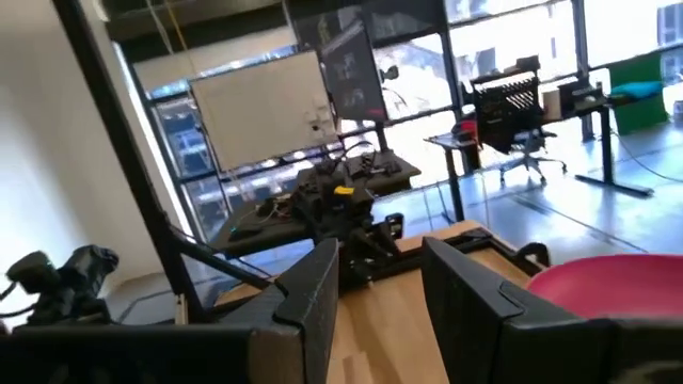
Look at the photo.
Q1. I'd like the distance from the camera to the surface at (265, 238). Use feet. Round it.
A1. I'd estimate 4 ft.

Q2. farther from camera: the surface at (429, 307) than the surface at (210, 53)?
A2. no

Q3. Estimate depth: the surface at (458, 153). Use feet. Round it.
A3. Looks like 10 ft.

